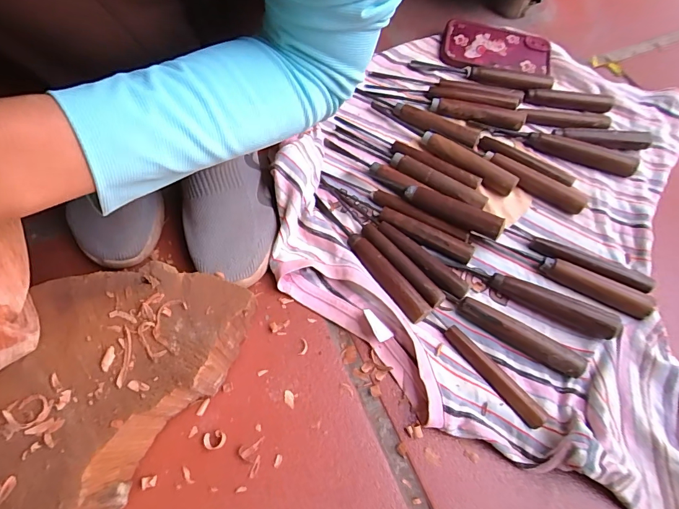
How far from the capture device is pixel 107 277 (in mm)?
313

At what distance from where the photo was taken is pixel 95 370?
0.28m

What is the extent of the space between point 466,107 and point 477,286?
0.24 meters

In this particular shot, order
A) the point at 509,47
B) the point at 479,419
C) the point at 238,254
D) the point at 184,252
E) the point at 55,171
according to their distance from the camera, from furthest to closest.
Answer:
the point at 509,47
the point at 184,252
the point at 238,254
the point at 479,419
the point at 55,171

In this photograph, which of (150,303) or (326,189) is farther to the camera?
(326,189)

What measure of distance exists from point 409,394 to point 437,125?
31.3 cm

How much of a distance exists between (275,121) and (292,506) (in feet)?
0.94

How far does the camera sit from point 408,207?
43.4 centimetres

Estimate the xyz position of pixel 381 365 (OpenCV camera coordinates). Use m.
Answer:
(0.038, 0.101, 0.365)

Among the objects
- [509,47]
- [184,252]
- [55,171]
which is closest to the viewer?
[55,171]

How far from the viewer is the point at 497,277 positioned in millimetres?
402

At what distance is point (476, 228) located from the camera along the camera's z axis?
405mm

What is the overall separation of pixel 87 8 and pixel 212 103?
0.07 m

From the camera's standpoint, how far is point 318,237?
1.329 ft

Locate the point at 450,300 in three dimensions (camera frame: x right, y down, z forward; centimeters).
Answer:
(10.7, 4.5, 39.1)

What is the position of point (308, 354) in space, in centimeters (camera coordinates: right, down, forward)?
(-2.8, 9.2, 36.7)

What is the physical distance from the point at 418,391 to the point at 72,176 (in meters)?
0.30

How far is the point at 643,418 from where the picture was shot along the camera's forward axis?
36.9cm

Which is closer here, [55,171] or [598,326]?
[55,171]

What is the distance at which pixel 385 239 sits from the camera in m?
0.41

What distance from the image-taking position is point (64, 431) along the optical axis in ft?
0.84

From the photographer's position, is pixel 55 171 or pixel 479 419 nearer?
pixel 55 171

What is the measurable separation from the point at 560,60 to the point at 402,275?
1.453 ft
